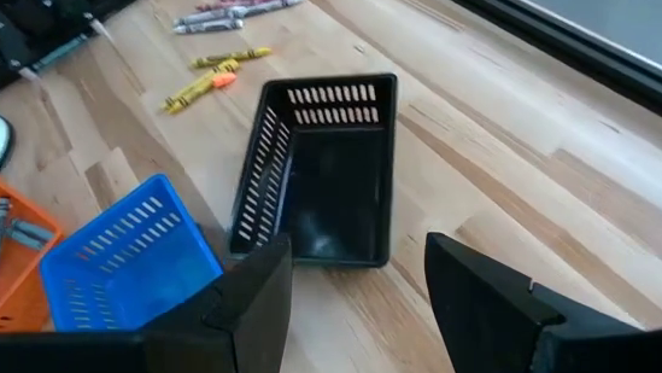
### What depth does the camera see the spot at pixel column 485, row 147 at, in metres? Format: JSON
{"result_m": 0.320}

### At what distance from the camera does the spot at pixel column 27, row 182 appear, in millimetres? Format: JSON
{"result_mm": 411}

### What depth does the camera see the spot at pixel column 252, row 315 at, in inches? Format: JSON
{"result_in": 2.6}

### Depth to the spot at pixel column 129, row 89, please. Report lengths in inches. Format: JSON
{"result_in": 17.5}

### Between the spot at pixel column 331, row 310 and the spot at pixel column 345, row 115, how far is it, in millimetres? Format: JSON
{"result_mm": 164}

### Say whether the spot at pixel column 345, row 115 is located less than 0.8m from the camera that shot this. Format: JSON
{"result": true}

